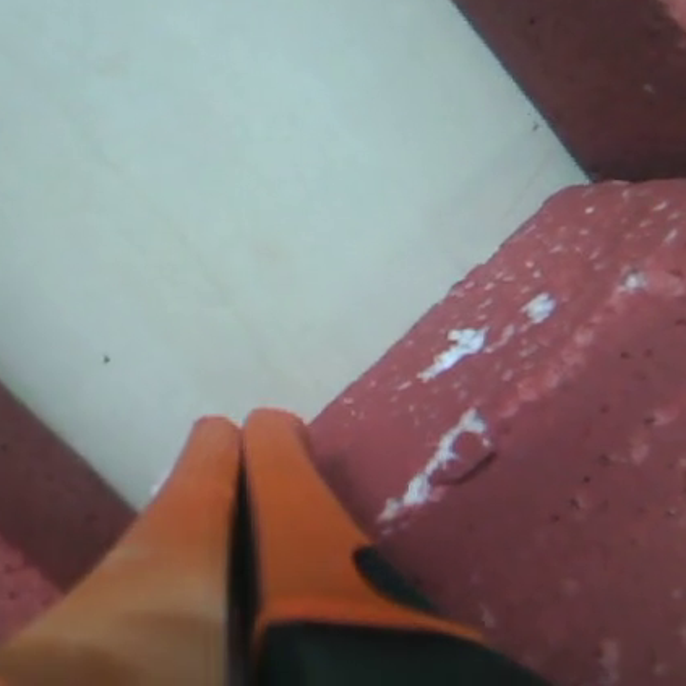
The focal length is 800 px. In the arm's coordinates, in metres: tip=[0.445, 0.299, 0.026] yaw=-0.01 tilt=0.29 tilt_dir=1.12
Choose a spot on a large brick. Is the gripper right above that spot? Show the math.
Large brick: pixel (552, 451)
Where the gripper would land: (217, 400)
Gap right in the picture ≈ 0.046 m
Gap up in the picture ≈ 0.004 m
Picture right, in the arm's axes = (cos(yaw), sin(yaw)) = (cos(-0.01), sin(-0.01)) = (1.000, -0.010)
Picture up, in the arm's axes = (-sin(yaw), cos(yaw)) = (0.010, 1.000)
Move = gap right × picture right + gap up × picture up = 0.046 × (1.000, -0.010) + 0.004 × (0.010, 1.000) = (0.046, 0.004) m
Goal = tip + move = (0.445, 0.299) + (0.046, 0.004) = (0.491, 0.303) m
Length of the move = √(0.046² + 0.004²) = 0.046 m
Lined up (within 0.02 m)? 0.046 ≥ 0.02, so no
